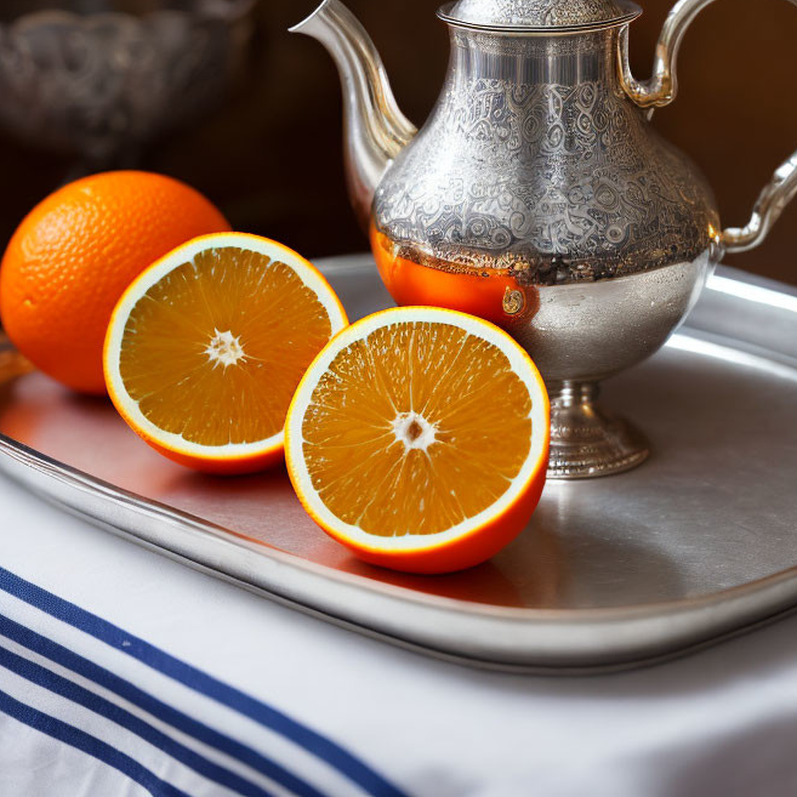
### Ignore everything else; how wide is the halved orange located at (419, 438)? Roughly is fine.
8 centimetres.

### Whats the length of the whole orange located at (90, 265)
Roughly is fine.
8 centimetres.

### closer to camera: the halved orange located at (419, 438) or the whole orange located at (90, 265)?
The halved orange.

